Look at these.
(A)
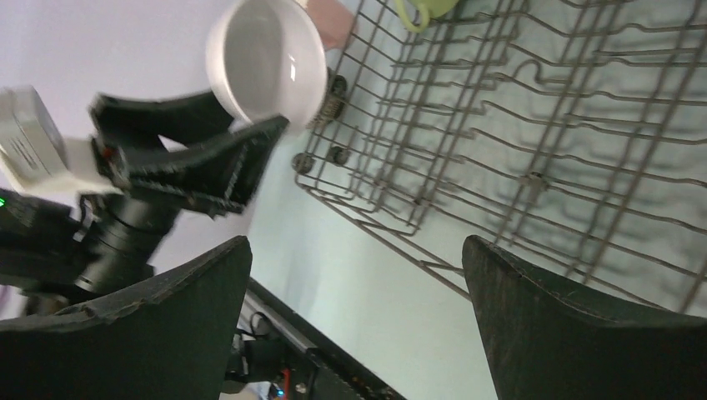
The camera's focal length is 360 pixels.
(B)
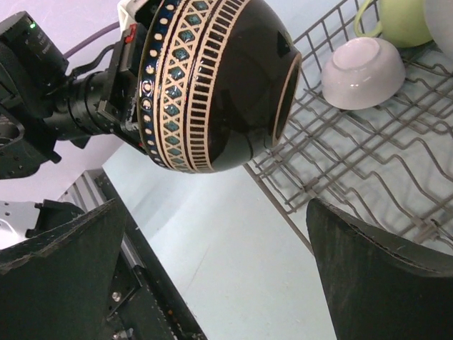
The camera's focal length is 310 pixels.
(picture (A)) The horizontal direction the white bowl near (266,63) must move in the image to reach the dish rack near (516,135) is right.
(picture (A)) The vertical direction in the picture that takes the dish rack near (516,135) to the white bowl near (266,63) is up.
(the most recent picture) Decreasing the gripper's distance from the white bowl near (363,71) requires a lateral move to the right.
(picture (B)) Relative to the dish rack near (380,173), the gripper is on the left.
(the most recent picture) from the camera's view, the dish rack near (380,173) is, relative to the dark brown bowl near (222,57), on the right.
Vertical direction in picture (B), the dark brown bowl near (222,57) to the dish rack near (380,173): down.
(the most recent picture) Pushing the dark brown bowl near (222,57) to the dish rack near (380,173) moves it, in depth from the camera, farther
